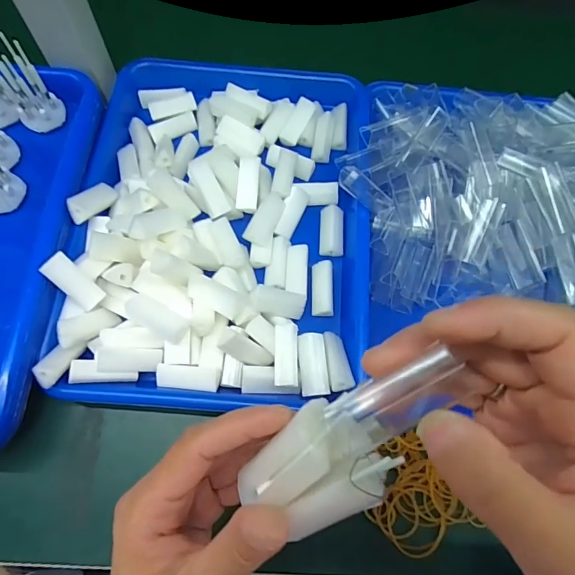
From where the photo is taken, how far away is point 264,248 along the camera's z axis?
1.146 feet

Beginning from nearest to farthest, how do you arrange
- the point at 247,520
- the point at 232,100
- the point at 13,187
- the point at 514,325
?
1. the point at 514,325
2. the point at 247,520
3. the point at 13,187
4. the point at 232,100

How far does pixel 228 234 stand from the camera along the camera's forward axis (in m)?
0.33

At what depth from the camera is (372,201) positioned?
36.5cm

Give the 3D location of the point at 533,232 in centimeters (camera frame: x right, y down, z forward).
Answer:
(19.7, -4.4, 32.5)

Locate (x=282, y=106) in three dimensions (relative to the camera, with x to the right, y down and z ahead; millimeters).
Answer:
(-5, -176, 396)

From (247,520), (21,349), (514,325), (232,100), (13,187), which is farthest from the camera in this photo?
(232,100)

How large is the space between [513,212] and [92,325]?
350 millimetres

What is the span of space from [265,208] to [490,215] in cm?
18.7

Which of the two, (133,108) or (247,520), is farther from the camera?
(133,108)

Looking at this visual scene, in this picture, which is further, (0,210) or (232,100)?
(232,100)

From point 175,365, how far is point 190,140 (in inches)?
8.56

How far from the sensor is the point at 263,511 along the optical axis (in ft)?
0.52

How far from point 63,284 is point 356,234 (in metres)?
0.23

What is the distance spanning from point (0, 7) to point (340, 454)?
1.348 ft

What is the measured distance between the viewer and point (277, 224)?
0.36 m

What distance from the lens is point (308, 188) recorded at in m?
0.37

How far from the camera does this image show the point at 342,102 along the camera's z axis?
1.335ft

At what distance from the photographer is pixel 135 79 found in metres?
0.40

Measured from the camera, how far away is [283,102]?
0.40m

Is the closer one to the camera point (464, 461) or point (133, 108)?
point (464, 461)

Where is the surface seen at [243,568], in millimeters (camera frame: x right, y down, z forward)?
(-17, 111, 161)

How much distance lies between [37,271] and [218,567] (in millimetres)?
237
